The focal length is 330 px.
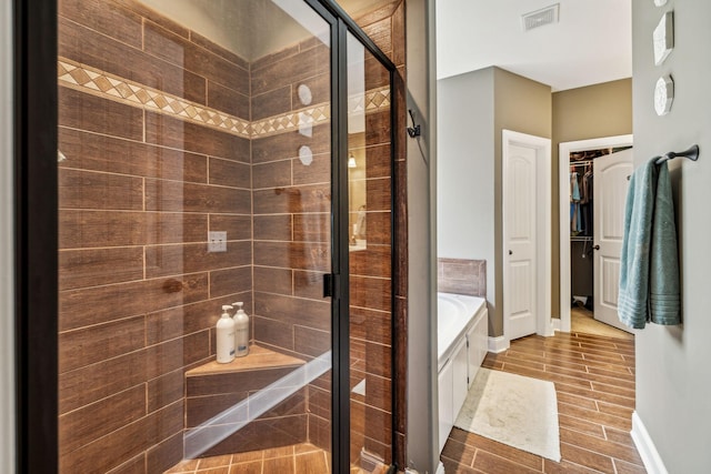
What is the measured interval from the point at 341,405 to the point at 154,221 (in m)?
1.13

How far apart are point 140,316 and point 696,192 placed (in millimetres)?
2264

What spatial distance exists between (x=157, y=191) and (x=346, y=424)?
4.24 feet

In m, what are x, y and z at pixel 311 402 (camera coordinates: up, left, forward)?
(-0.75, 0.20, 1.49)

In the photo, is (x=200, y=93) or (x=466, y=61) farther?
(x=466, y=61)

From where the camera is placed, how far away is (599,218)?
4168 millimetres

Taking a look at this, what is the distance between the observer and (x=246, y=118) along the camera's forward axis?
1.66 m

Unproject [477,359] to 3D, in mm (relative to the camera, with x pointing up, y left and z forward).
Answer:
(-1024, -1019, 2750)

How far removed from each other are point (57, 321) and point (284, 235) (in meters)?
1.09

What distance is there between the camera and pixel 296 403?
5.11ft

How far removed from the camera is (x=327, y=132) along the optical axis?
1379mm

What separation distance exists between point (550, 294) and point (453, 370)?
2.41 m

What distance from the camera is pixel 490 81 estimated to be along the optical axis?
3312 millimetres

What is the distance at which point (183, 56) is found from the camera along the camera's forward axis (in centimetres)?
153

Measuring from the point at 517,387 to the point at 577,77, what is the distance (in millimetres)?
3252

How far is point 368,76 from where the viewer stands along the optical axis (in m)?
1.52

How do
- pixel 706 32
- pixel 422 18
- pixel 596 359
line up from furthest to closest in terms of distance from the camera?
pixel 596 359
pixel 422 18
pixel 706 32

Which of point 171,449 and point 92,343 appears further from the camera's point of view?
point 171,449

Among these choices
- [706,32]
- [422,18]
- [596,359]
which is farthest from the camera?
[596,359]

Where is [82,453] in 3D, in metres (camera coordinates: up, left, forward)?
(-0.79, 0.99, 1.20)

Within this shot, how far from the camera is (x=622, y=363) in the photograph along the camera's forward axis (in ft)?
9.67

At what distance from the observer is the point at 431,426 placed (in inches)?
59.2

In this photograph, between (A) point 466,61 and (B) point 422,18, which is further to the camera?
(A) point 466,61
